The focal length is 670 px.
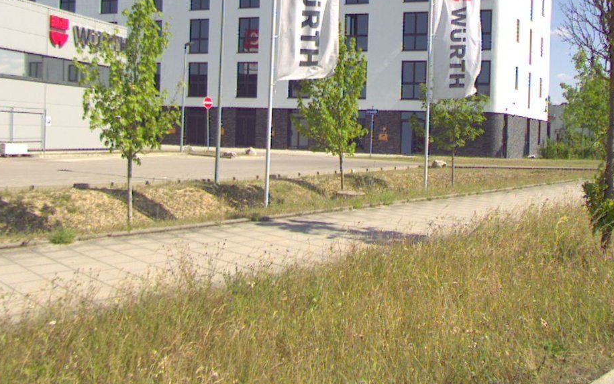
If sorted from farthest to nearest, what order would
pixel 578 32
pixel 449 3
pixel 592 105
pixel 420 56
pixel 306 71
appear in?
1. pixel 592 105
2. pixel 420 56
3. pixel 449 3
4. pixel 306 71
5. pixel 578 32

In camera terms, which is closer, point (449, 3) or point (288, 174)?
point (449, 3)

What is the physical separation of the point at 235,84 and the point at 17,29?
69.7 feet

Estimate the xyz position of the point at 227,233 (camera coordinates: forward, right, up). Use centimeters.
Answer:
(847, -101, -50)

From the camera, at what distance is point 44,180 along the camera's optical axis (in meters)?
18.9

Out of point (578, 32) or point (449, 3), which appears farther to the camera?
point (449, 3)

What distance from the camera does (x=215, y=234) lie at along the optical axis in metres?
8.32

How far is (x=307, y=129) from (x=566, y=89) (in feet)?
94.4

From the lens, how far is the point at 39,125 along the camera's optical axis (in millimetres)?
30290

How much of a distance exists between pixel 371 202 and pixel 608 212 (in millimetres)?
4540

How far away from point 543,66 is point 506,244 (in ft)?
162

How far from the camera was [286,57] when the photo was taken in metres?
15.2

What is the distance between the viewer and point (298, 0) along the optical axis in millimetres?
15063

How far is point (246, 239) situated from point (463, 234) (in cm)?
256

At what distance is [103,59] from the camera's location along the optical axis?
12.8 metres

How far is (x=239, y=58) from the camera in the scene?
48164 mm

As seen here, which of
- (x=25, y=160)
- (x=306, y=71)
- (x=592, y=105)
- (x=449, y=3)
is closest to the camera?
(x=306, y=71)

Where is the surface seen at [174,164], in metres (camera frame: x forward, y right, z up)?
(26.73, -5.31, 1.07)

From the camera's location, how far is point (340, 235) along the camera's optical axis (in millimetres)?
8760

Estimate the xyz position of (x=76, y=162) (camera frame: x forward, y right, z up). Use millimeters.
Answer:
(25569, -8922, 1104)

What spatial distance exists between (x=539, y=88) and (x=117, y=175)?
40.0 m

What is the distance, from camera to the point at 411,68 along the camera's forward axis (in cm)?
4446

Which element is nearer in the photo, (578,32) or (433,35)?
(578,32)
